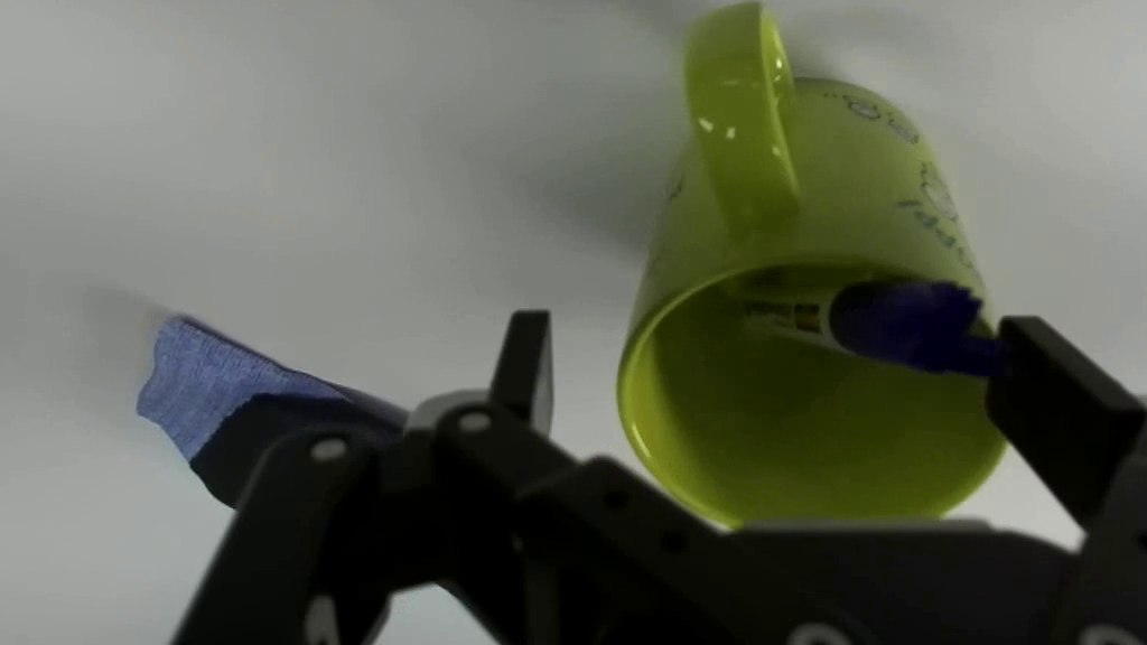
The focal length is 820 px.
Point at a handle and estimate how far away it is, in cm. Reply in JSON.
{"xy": [735, 61], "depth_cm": 16.9}
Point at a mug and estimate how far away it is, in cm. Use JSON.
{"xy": [780, 428], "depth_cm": 23.4}
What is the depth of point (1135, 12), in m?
0.22
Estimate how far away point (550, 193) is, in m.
0.28
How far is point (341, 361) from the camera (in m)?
0.34
